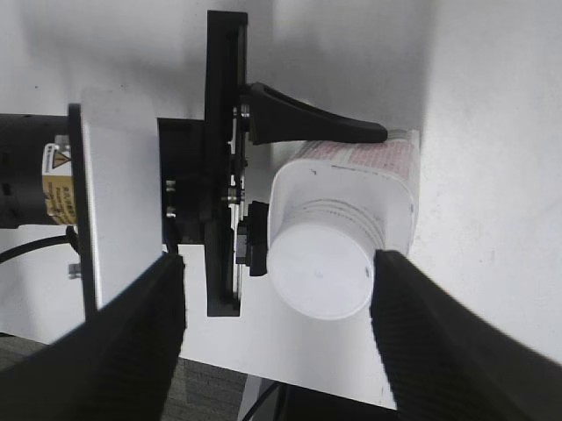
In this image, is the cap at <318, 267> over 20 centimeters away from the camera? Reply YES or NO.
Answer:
NO
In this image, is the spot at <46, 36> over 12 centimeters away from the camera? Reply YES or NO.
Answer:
YES
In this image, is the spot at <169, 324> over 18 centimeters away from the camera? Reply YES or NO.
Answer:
NO
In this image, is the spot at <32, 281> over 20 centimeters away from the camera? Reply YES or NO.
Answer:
YES
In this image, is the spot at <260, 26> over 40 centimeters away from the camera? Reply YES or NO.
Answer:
NO
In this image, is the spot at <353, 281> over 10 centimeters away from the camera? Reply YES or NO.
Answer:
YES
